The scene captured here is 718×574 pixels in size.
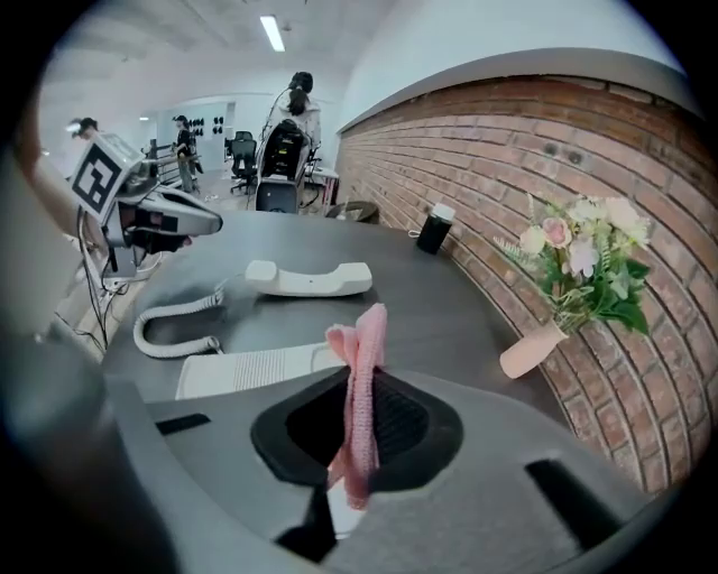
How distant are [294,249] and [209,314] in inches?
8.73

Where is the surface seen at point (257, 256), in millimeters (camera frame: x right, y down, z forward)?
(-215, -54, 315)

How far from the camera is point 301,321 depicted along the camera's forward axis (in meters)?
0.233

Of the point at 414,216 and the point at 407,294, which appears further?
the point at 414,216

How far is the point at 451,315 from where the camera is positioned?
32.8cm

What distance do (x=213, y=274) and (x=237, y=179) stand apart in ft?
13.454

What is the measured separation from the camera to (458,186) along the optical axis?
529mm

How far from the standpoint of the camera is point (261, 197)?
1.091 m

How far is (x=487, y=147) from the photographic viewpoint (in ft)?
1.271

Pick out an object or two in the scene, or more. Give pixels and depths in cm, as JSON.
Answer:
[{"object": "pink cloth", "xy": [359, 387], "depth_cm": 9.2}]

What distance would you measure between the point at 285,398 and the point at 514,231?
0.566 metres

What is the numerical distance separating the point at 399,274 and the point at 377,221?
91.6cm

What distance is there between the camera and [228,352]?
0.166 metres

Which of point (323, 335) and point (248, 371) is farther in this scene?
point (323, 335)

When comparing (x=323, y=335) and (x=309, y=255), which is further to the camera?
(x=309, y=255)

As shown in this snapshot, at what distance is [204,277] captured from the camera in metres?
0.235

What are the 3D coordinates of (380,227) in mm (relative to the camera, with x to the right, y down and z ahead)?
(73, -206, 607)

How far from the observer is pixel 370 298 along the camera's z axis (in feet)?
1.004
